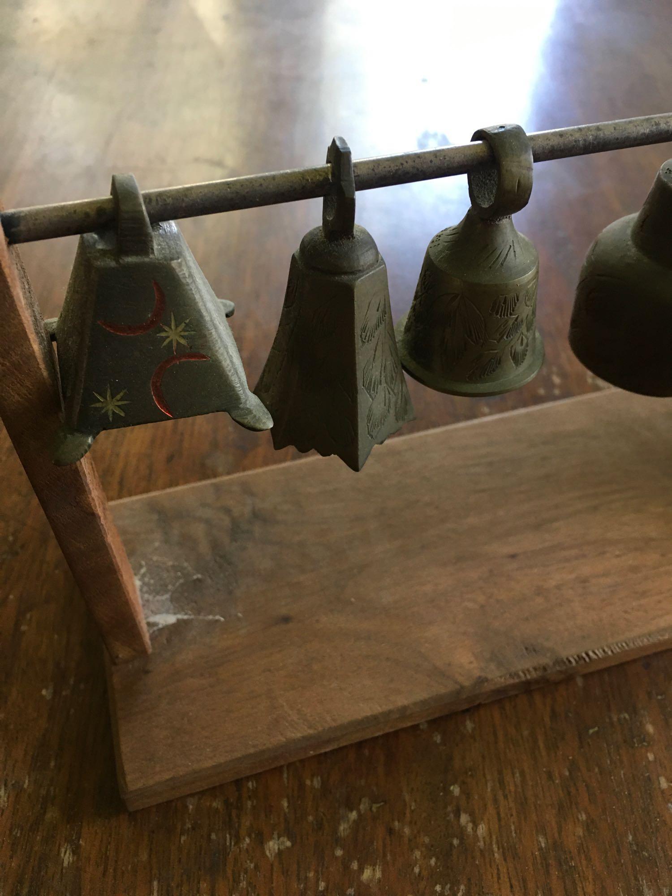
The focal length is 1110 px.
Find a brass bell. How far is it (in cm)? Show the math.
Location: (335, 338)
Edges: (332, 451), (340, 137)
Size in pixels = √((340 − 332)² + (451 − 137)²) = 314 px
Physical size ≈ 6.9 cm
Depth = focal length × physical size / size in pixels = 1110 × 6.9 / 314 = 24.4 cm
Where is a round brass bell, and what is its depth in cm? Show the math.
Location: (478, 286)
Edges: (457, 393), (510, 124)
Size in pixels = √((510 − 457)² + (393 − 124)²) = 274 px
Physical size ≈ 6.1 cm
Depth = focal length × physical size / size in pixels = 1110 × 6.1 / 274 = 24.7 cm
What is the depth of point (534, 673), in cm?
31.2
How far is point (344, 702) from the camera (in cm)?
30.3
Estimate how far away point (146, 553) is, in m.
0.335
